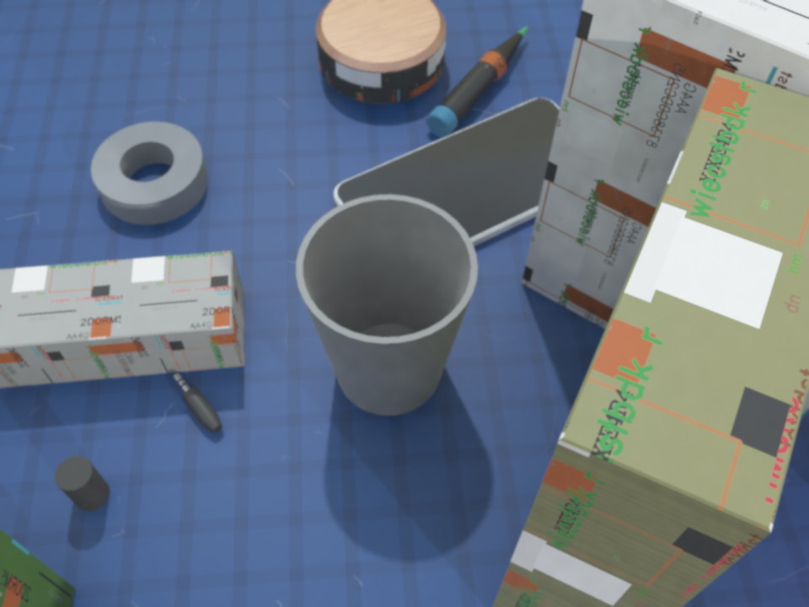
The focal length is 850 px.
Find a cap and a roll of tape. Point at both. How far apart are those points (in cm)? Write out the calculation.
Cap: pixel (82, 483), depth ≈ 38.6 cm
Roll of tape: pixel (142, 153), depth ≈ 51.9 cm
Difference across the image ≈ 17.5 cm
Depth difference = 51.9 - 38.6 = 13.3 cm
Straight-line distance = √(difference across the image² + depth difference²) = √(17.5² + 13.3²) = 22.0 cm
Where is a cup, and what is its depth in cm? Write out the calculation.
Position in the image: (387, 293)
Opposite edges: (357, 199), (436, 386)
Size in pixels = √((436 - 357)² + (386 - 199)²) = 203 px
Real size ≈ 10.2 cm
Distance = focal length · real size / size in pixels = 850 · 10.2 / 203 = 42.7 cm
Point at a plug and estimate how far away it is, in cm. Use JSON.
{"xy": [200, 406], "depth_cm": 42.8}
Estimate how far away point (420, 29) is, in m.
0.545
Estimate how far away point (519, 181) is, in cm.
51.2
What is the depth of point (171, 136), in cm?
51.5
